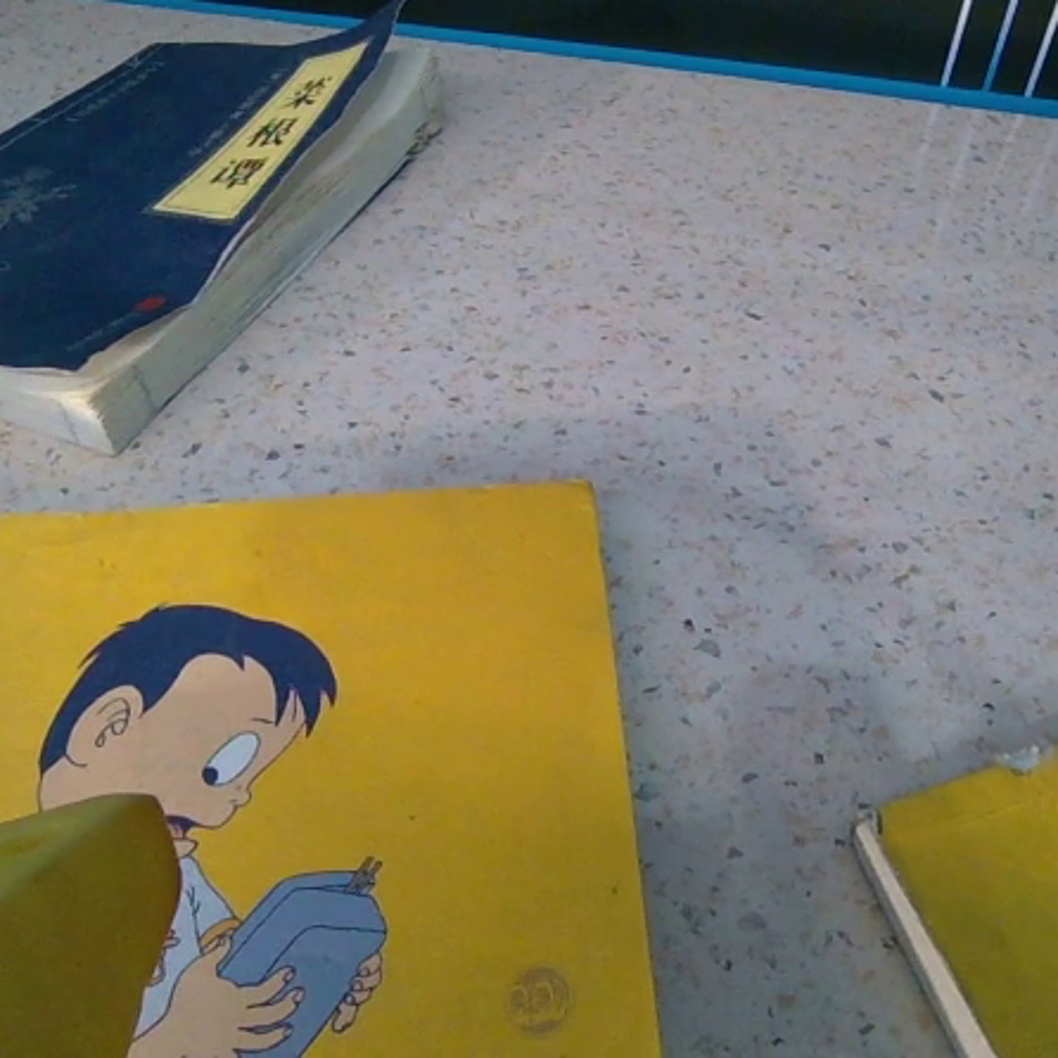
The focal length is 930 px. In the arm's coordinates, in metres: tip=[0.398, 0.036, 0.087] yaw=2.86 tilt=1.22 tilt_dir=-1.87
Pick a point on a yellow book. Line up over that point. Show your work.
Yellow book: pixel (357, 691)
Spot straight below the gripper: (610, 1012)
Error right in the image ≈ -0.048 m
Error up in the image ≈ 0.054 m
Image right, in the arm's axes = (cos(yaw), sin(yaw)) = (cos(2.86), sin(2.86)) = (-0.961, 0.278)
Image up, in the arm's axes = (-sin(yaw), cos(yaw)) = (-0.278, -0.961)
Move = error right * image right + error up * image up = -0.048 * (-0.961, 0.278) + 0.054 * (-0.278, -0.961) = (0.031, -0.065) m
New position = tip + move = (0.398, 0.036) + (0.031, -0.065) = (0.429, -0.029) m
Length of the move = sqrt(0.031^2 + (-0.065)^2) = 0.072 m
Lined up already (within 0.02 m)? 0.072 >= 0.02, so no
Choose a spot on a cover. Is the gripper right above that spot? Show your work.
Cover: pixel (81, 226)
Spot straight below the gripper: (610, 1012)
Error right in the image ≈ -0.158 m
Error up in the image ≈ 0.205 m
Image right, in the arm's axes = (cos(yaw), sin(yaw)) = (cos(2.86), sin(2.86)) = (-0.961, 0.278)
Image up, in the arm's axes = (-sin(yaw), cos(yaw)) = (-0.278, -0.961)
Move = error right * image right + error up * image up = -0.158 * (-0.961, 0.278) + 0.205 * (-0.278, -0.961) = (0.095, -0.241) m
New position = tip + move = (0.398, 0.036) + (0.095, -0.241) = (0.493, -0.205) m
Length of the move = sqrt(0.095^2 + (-0.241)^2) = 0.259 m
Lined up (within 0.02 m)? 0.259 >= 0.02, so no
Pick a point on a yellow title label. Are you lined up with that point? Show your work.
Yellow title label: pixel (233, 174)
Spot straight below the gripper: (610, 1012)
Error right in the image ≈ -0.118 m
Error up in the image ≈ 0.228 m
Image right, in the arm's axes = (cos(yaw), sin(yaw)) = (cos(2.86), sin(2.86)) = (-0.961, 0.278)
Image up, in the arm's axes = (-sin(yaw), cos(yaw)) = (-0.278, -0.961)
Move = error right * image right + error up * image up = -0.118 * (-0.961, 0.278) + 0.228 * (-0.278, -0.961) = (0.050, -0.252) m
New position = tip + move = (0.398, 0.036) + (0.050, -0.252) = (0.448, -0.216) m
Length of the move = sqrt(0.050^2 + (-0.252)^2) = 0.257 m
Lined up (within 0.02 m)? 0.257 >= 0.02, so no
